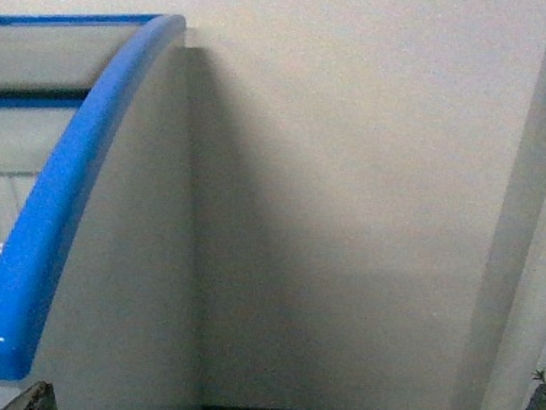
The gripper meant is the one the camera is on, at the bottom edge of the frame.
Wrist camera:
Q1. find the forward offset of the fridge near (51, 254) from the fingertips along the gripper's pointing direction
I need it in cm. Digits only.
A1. 19.4

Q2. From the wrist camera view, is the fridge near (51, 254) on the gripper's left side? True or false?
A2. true

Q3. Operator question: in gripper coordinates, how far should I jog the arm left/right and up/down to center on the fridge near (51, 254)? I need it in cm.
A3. 10.8 left / 7.3 down

